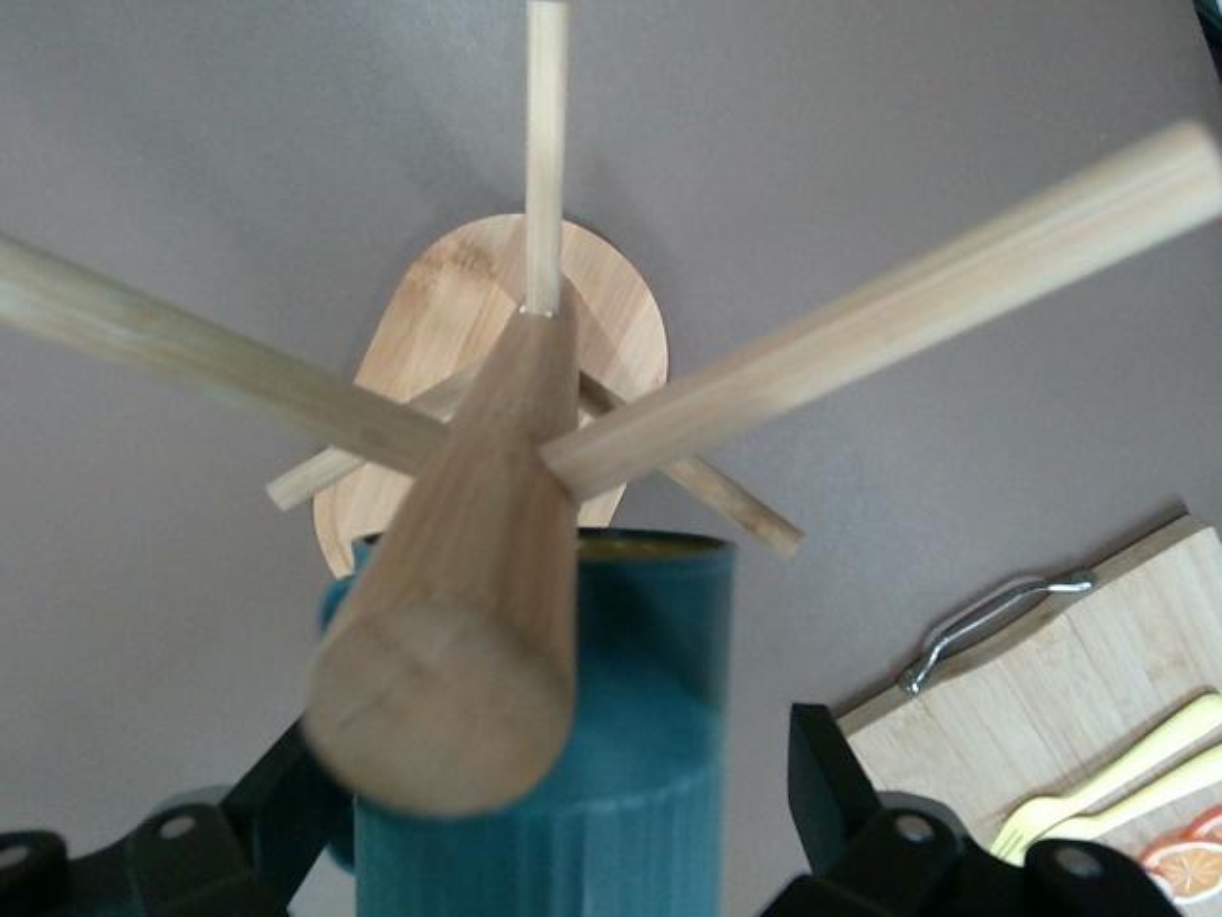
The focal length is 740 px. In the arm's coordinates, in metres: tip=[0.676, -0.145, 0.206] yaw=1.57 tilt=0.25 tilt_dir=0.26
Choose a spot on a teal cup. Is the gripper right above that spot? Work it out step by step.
Teal cup: pixel (617, 835)
Spot straight below the gripper: (566, 454)
Offset right in the picture ≈ 0.008 m
Offset up in the picture ≈ 0.023 m (measured in the arm's xy plane; from this camera angle, the point appears below the landing spot)
Picture right, in the arm's axes = (cos(yaw), sin(yaw)) = (cos(1.57), sin(1.57)) = (0.001, 1.000)
Picture up, in the arm's axes = (-sin(yaw), cos(yaw)) = (-1.000, 0.001)
Move = offset right × picture right + offset up × picture up = 0.008 × (0.001, 1.000) + 0.023 × (-1.000, 0.001) = (-0.023, 0.008) m
New position = tip + move = (0.676, -0.145) + (-0.023, 0.008) = (0.653, -0.137) m
Distance to move = √((-0.023)² + 0.008²) = 0.024 m
Lined up (within 0.02 m)? 0.024 ≥ 0.02, so no
